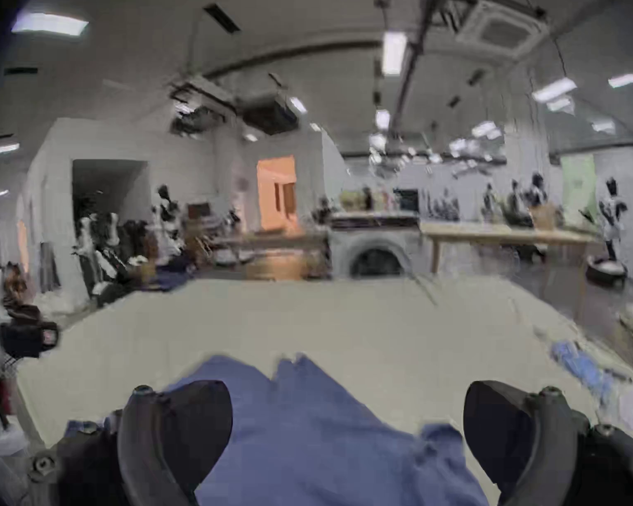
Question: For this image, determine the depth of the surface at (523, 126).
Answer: Looks like 3.91 meters.

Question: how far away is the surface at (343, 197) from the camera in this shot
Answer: 7.37 meters.

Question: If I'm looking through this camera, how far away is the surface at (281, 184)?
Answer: Roughly 6.59 meters from the viewpoint.

